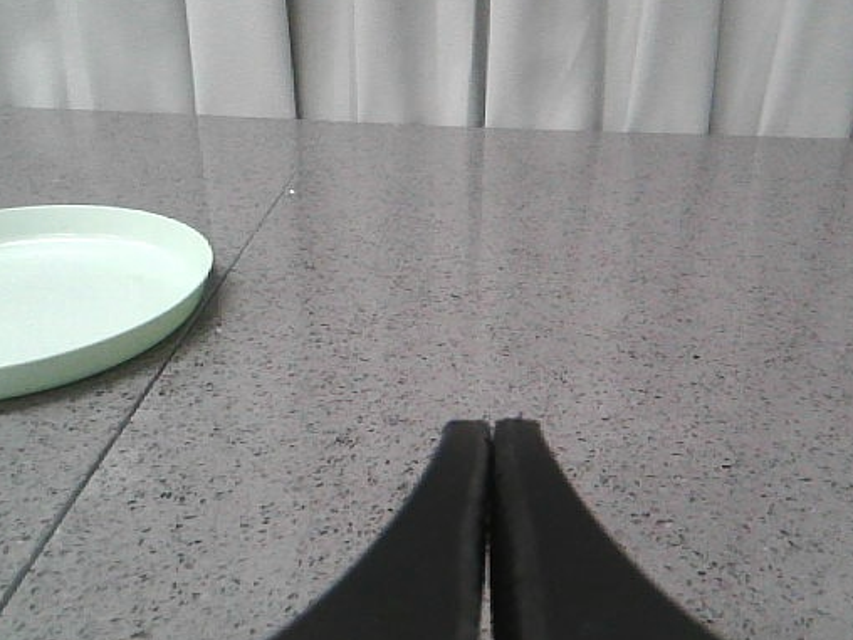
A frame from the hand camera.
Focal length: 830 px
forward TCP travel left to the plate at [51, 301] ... 10.5 in
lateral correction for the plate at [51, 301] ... left
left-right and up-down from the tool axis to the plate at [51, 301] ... left 8.1 in, then down 3.5 in
